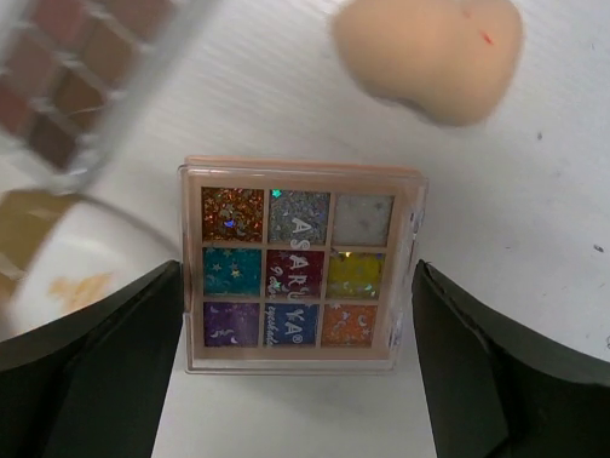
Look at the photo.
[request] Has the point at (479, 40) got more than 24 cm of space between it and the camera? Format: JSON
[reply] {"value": false}
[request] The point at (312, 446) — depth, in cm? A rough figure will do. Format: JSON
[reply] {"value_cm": 23}
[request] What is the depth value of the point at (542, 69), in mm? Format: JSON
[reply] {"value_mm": 157}
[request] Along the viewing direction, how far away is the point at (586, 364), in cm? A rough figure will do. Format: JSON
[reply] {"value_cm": 7}
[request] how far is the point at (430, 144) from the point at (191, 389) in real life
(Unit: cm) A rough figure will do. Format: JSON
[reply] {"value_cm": 15}
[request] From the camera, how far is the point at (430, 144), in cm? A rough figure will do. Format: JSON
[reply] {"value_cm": 17}
